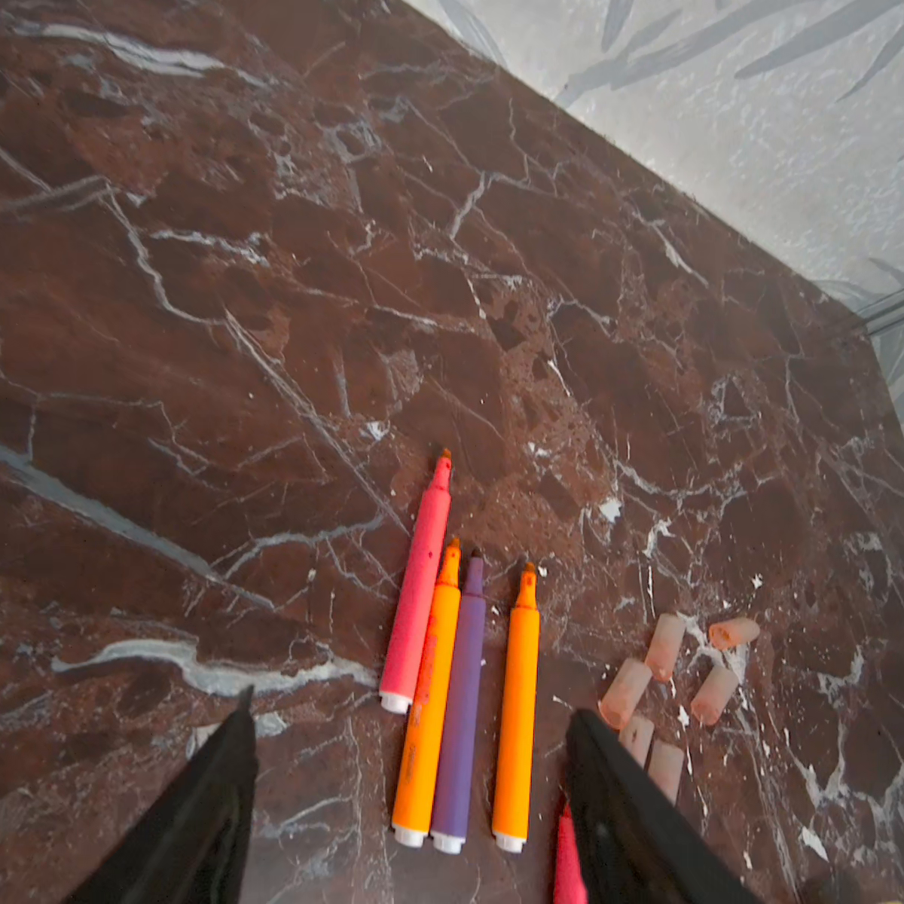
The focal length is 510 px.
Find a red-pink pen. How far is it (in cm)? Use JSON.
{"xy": [411, 616], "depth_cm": 23.5}
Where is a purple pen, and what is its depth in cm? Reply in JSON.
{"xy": [456, 748], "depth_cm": 22.2}
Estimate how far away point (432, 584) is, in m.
0.245
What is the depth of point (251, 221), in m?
0.274
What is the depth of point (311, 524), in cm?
23.7
